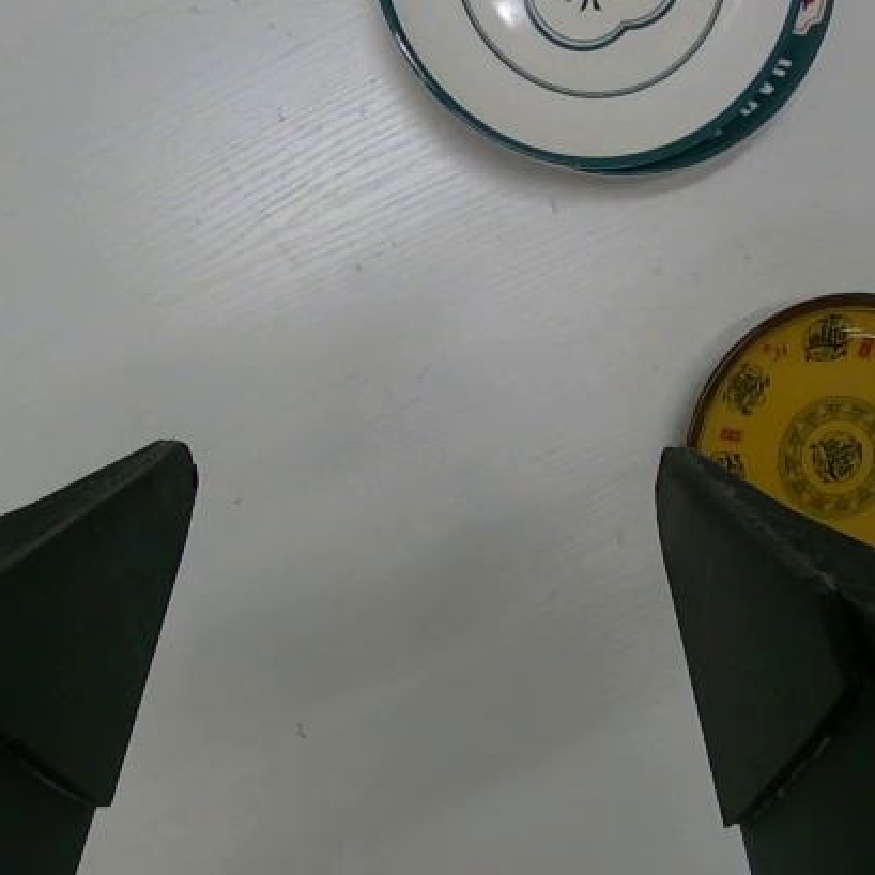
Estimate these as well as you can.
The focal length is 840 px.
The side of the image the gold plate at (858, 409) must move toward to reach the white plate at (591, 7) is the left.
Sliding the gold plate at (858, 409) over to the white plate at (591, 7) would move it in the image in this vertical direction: up.
